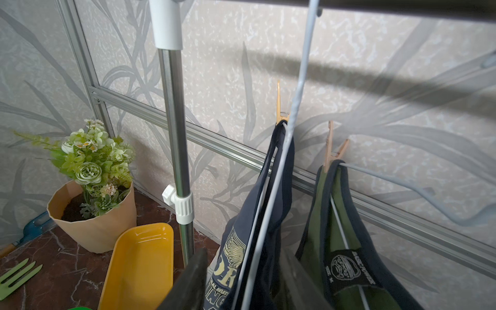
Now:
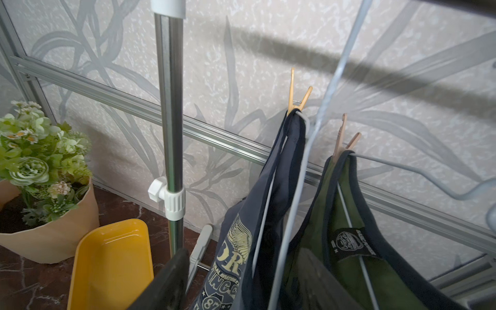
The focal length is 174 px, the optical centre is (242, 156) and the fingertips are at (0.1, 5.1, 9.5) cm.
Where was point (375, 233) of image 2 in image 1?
[373, 257]
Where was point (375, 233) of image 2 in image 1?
[372, 256]
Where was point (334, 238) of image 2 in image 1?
[329, 263]
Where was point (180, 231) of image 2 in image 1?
[190, 236]
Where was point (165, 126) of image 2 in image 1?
[171, 137]
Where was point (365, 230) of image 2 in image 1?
[362, 252]
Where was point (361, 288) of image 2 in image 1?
out of view
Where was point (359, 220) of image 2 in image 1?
[355, 239]
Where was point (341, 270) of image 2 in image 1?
[342, 306]
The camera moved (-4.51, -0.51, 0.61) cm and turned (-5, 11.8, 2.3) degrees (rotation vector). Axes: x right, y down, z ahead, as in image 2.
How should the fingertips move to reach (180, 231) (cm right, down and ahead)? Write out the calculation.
In image 1: (190, 236)
Lens distortion: small
Corrected for the turn = (190, 236) rotated by (5, -11.8, -2.3) degrees = (154, 227)
Disparity in x = 154 - 180 = -26 px
Pixels from centre = 154 - 242 = -88 px
Depth = (focal length * move right - pixels from centre * move ahead) / disparity = (174 * (-4.51) - (-88) * 0.61) / (-26) = (-784.74 - (-53.68)) / (-26) = -731.06 / (-26) = 28.1 cm
Right of the camera: about -10.0 cm
Down from the camera: about 11.3 cm
From the fingertips = (right, down, depth) - fingertips = (-10.0, 11.3, 28.1) - (0.1, 5.1, 9.5) = (-10.1, 6.2, 18.6) cm
Between the fingers? no
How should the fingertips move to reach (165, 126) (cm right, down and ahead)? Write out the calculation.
In image 1: (171, 137)
Lens distortion: small
Corrected for the turn = (171, 137) rotated by (5, -11.8, -2.3) degrees = (122, 122)
Disparity in x = 122 - 165 = -43 px
Pixels from centre = 122 - 242 = -120 px
Depth = (focal length * move right - pixels from centre * move ahead) / disparity = (174 * (-4.51) - (-120) * 0.61) / (-43) = (-784.74 - (-73.2)) / (-43) = -711.54 / (-43) = 16.5 cm
Right of the camera: about -7.3 cm
Down from the camera: about -2.7 cm
From the fingertips = (right, down, depth) - fingertips = (-7.3, -2.7, 16.5) - (0.1, 5.1, 9.5) = (-7.4, -7.8, 7.0) cm
Between the fingers? no
